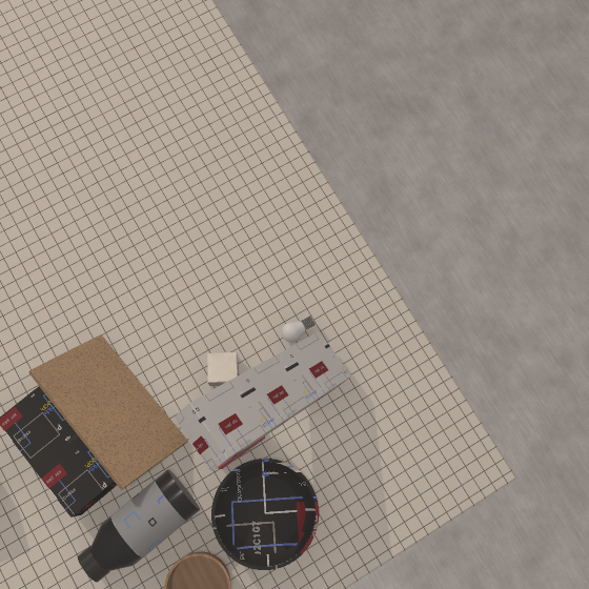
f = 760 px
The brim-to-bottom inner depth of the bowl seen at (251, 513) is 2.7 centimeters.
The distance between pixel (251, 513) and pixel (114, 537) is 13.0 centimeters.
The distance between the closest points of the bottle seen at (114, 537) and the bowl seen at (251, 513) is 1.2 centimeters.
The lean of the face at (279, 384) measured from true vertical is 50 degrees.
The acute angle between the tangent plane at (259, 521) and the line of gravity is 90 degrees.
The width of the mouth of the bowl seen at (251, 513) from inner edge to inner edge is 9.3 centimeters.
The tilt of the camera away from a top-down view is 14 degrees.
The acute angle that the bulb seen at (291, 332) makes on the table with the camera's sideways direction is 30 degrees.
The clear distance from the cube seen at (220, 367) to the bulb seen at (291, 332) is 4.9 centimeters.
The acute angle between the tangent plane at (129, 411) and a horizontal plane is 39 degrees.
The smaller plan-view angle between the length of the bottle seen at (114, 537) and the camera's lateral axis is 40 degrees.
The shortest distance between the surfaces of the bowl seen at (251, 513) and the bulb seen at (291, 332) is 11.8 centimeters.
